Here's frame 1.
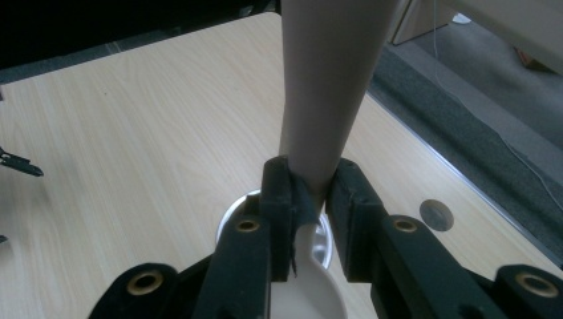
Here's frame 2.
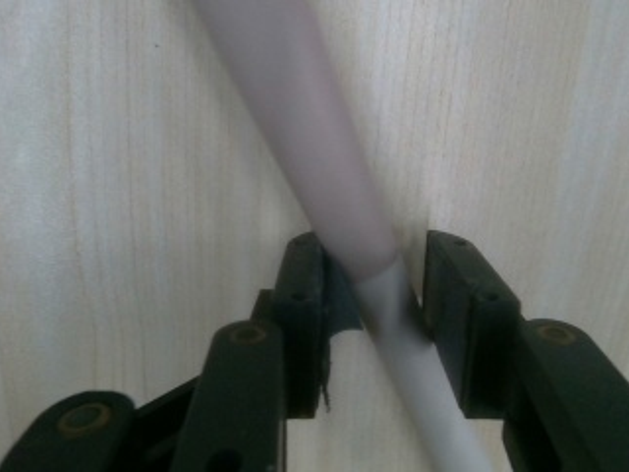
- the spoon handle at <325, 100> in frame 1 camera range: 66 millimeters
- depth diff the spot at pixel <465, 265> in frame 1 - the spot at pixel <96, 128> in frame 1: -63 millimeters
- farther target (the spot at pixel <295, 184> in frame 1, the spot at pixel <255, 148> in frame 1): The spot at pixel <255, 148> in frame 1
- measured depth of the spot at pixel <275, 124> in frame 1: 483 millimeters
